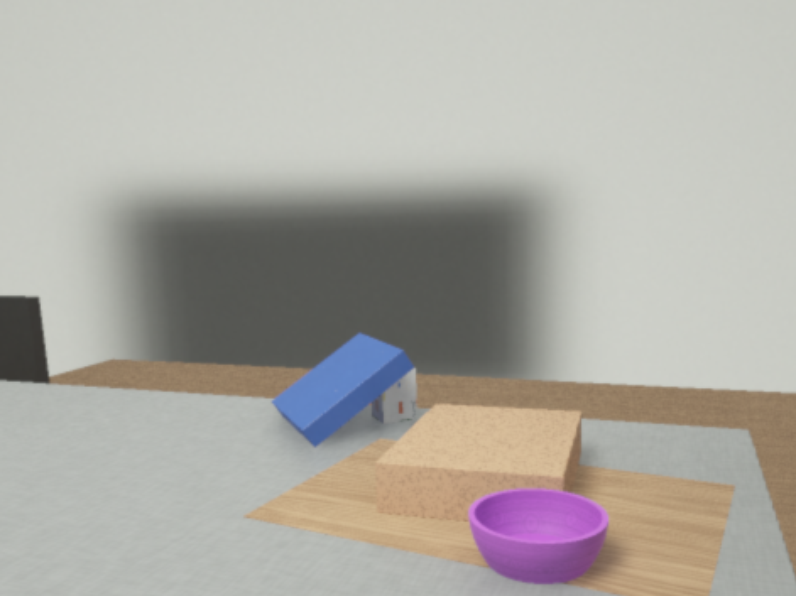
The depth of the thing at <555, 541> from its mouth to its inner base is 1.5 in.
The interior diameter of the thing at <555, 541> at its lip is 4.3 in.
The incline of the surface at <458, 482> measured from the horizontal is 90°.
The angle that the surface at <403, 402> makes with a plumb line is 0°.
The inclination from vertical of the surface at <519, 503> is 12°.
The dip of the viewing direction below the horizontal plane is 7°.
